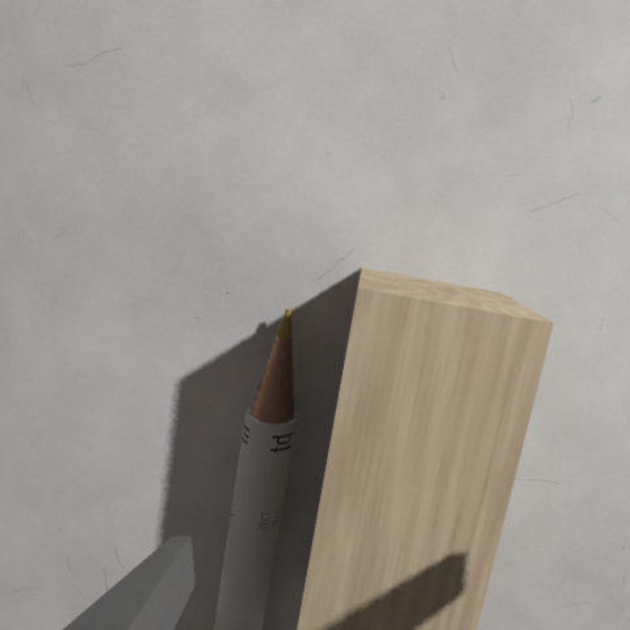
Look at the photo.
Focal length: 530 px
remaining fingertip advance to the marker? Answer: Around 68 millimeters.
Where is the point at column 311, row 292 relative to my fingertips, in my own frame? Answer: Left by 36 millimeters, up by 47 millimeters, forward by 85 millimeters.
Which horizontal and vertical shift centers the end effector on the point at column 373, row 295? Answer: Left by 13 millimeters, up by 53 millimeters.
